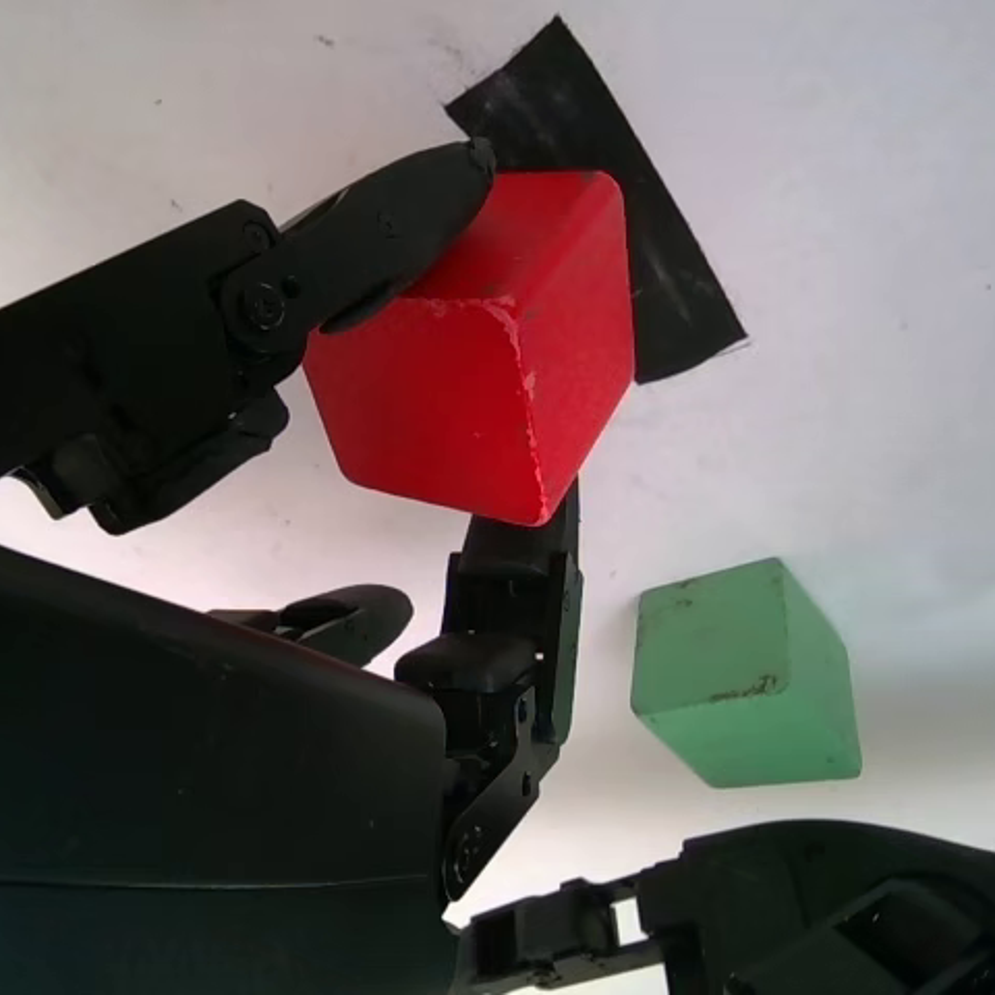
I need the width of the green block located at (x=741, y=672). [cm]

Approx. 7.1 centimetres

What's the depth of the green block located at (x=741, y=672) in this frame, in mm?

Approx. 237 millimetres

